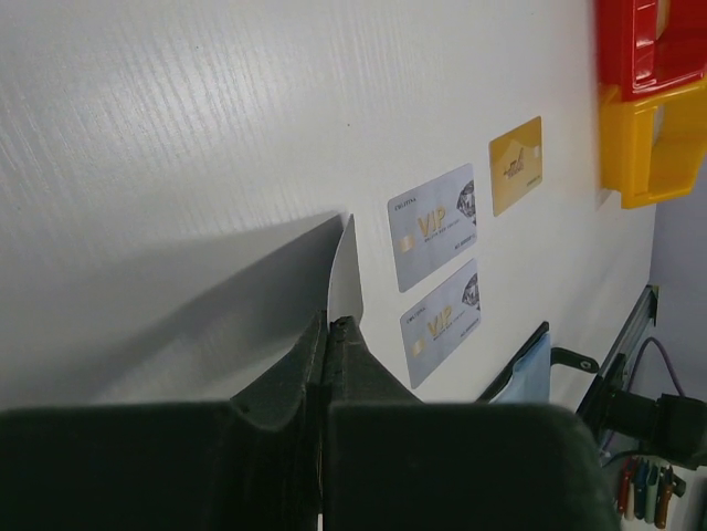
How far left or right should I steer the arm to line up with the silver-grey card located at (433, 216), in cm? right by 5.2 cm
Forward gap along the approach axis between gripper tips and the silver-grey card located at (433, 216), in cm? around 10.5 cm
